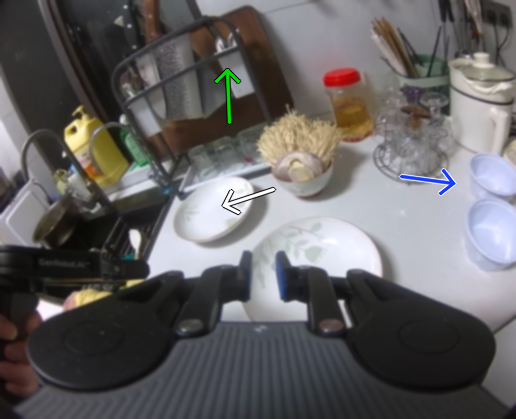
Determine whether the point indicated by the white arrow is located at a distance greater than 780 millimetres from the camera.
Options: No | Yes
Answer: No
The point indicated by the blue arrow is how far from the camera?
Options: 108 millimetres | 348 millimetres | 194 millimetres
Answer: 348 millimetres
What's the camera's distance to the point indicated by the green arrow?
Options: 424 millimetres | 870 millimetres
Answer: 424 millimetres
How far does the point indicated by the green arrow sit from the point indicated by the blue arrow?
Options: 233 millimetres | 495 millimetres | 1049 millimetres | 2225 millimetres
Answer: 495 millimetres
